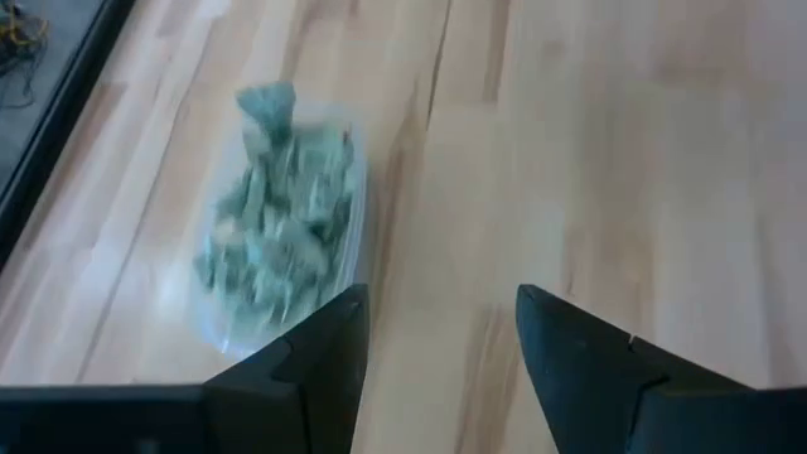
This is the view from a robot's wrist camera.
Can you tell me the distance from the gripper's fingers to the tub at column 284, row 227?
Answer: 12.8 centimetres.
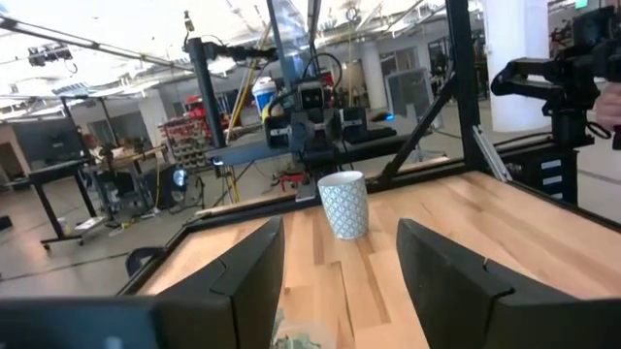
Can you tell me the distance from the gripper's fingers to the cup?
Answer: 39.3 centimetres.
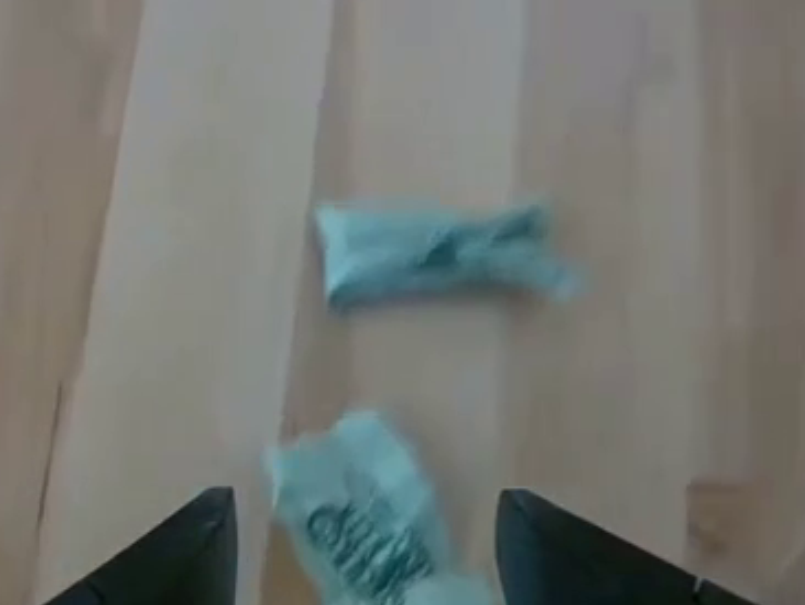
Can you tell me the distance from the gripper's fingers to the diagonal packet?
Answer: 3.2 centimetres.
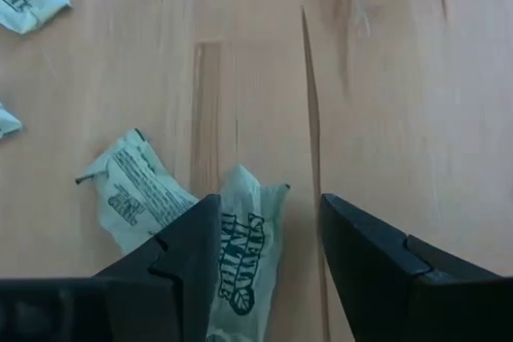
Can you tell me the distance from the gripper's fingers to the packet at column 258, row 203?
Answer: 0.8 centimetres.
